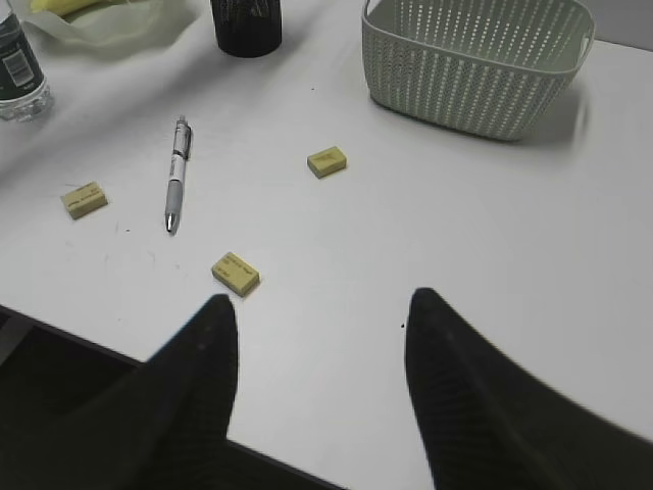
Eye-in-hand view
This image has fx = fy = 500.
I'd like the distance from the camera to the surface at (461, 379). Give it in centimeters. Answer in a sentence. In this image, the depth of the surface at (461, 379) is roughly 8.4 cm.
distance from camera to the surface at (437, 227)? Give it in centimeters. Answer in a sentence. In camera coordinates, the surface at (437, 227) has a depth of 42.8 cm.
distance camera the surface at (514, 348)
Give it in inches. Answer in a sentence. From the viewpoint of this photo, the surface at (514, 348) is 14.1 in away.
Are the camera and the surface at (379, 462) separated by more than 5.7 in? Yes.
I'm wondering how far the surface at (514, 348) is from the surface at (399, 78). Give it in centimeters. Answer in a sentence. The actual distance between the surface at (399, 78) and the surface at (514, 348) is close to 26.6 cm.
